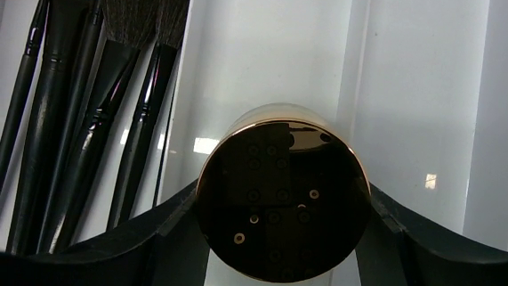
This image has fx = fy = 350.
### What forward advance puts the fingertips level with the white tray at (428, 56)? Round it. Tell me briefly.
0.08 meters more.

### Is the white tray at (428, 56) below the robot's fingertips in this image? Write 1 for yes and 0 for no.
0.

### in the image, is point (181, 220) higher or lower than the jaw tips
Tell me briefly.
In the image, point (181, 220) appears lower than the jaw tips.

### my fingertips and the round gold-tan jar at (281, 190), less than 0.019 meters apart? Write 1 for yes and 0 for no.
0

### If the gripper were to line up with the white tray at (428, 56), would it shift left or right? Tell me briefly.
Right, I think.

